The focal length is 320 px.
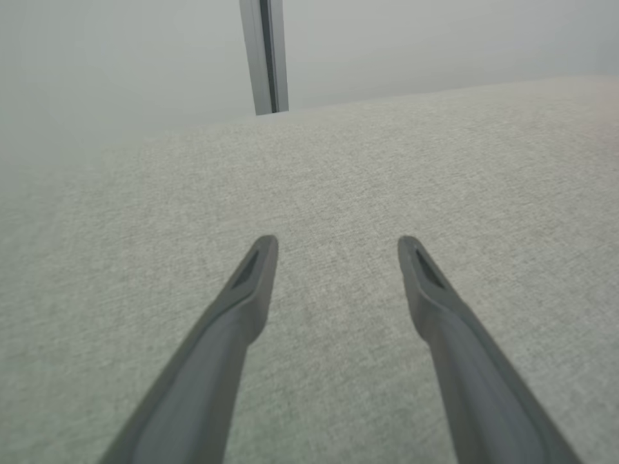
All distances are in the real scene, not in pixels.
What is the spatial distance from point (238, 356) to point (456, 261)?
11.2cm

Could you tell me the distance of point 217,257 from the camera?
6.24 inches

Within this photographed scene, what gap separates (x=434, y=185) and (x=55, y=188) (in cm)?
24.5

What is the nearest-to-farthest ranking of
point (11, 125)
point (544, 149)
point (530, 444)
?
point (530, 444) → point (544, 149) → point (11, 125)

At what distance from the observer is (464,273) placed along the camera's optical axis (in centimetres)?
14.1

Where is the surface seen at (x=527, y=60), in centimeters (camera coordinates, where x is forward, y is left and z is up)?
(66.4, -50.8, 40.2)

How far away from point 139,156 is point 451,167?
0.747ft

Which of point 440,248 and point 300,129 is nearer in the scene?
point 440,248

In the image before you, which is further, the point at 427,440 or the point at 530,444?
the point at 427,440

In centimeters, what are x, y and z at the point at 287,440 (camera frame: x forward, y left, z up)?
(10.2, 0.7, -6.6)

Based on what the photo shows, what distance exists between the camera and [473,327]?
0.07 metres

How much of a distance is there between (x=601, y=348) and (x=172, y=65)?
1.928 feet

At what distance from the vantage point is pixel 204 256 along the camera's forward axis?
160mm

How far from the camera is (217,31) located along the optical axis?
487 millimetres

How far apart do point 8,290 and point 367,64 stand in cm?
60.5

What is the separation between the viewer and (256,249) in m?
0.10

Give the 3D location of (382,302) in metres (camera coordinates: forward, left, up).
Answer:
(0.133, -0.031, -0.030)

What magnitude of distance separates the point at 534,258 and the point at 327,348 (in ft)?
0.36

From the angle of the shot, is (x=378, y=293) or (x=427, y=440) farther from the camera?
(x=378, y=293)

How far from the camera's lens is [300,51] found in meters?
0.54

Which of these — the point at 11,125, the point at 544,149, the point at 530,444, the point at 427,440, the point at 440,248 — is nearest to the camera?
the point at 530,444

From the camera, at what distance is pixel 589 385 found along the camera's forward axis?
10.4 cm

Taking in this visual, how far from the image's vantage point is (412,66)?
60.8cm
